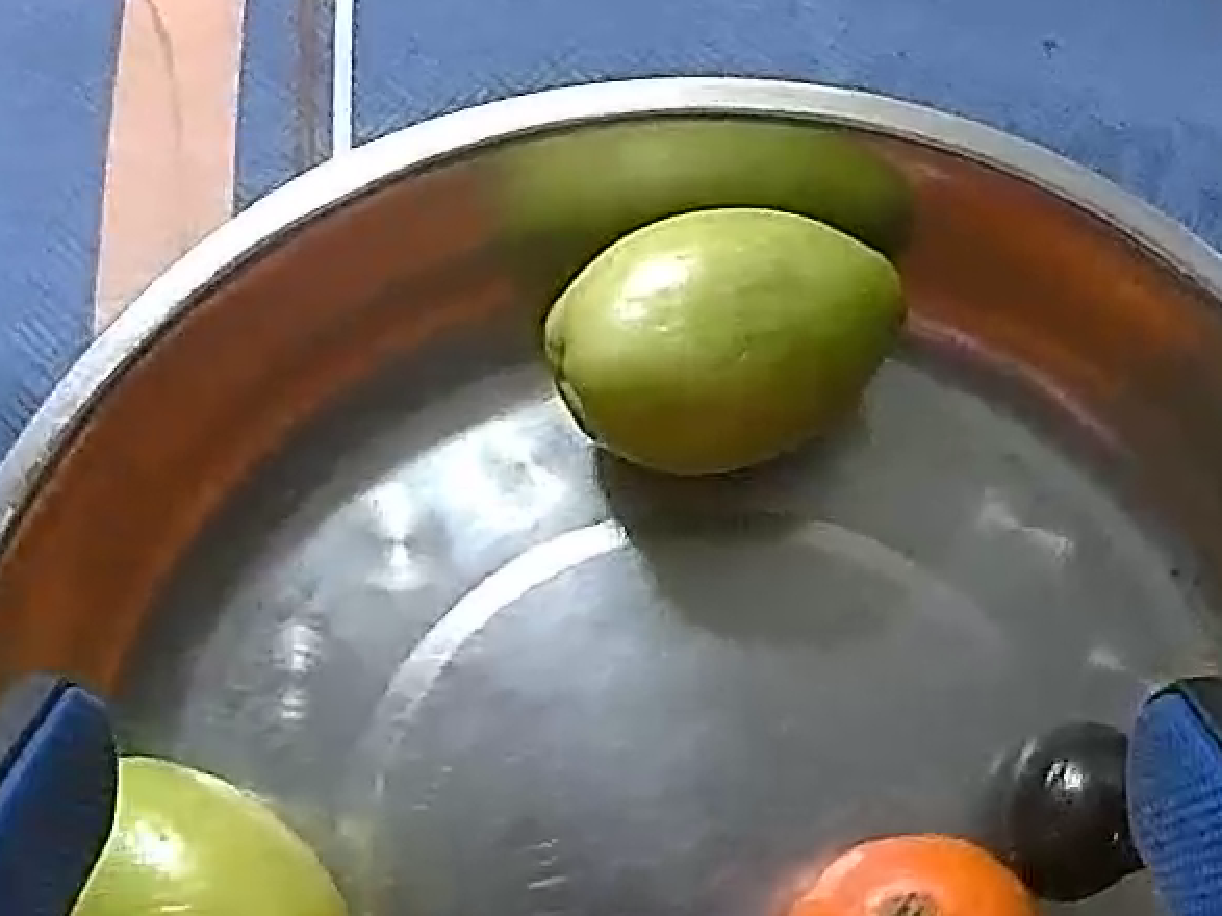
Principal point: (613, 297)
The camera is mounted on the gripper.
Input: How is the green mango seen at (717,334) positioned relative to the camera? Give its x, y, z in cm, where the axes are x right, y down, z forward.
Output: 1.5, 0.0, 18.1
